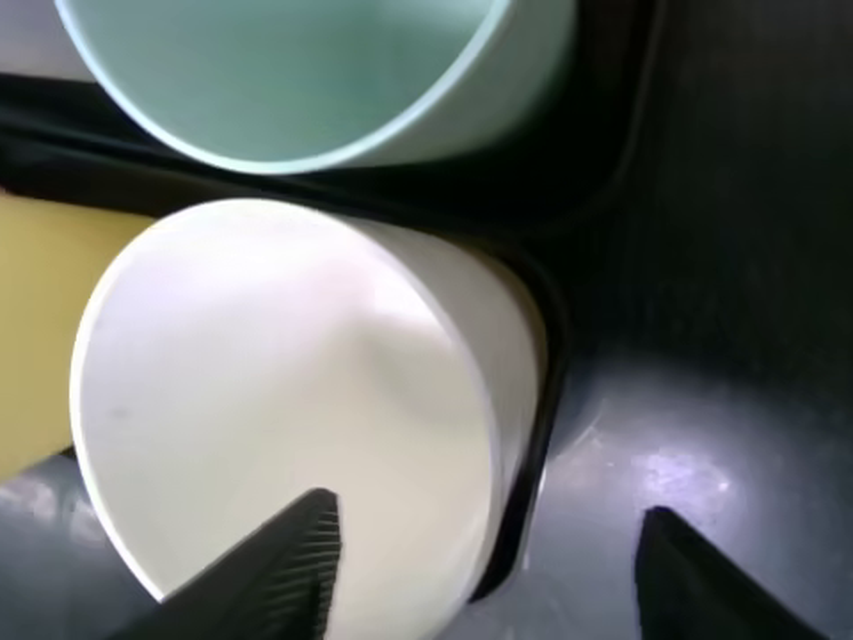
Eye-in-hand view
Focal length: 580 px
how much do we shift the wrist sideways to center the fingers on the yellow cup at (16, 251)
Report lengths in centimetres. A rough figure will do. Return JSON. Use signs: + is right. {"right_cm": -10}
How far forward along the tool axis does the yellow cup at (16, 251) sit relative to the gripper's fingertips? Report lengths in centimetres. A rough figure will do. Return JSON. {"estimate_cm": 4}
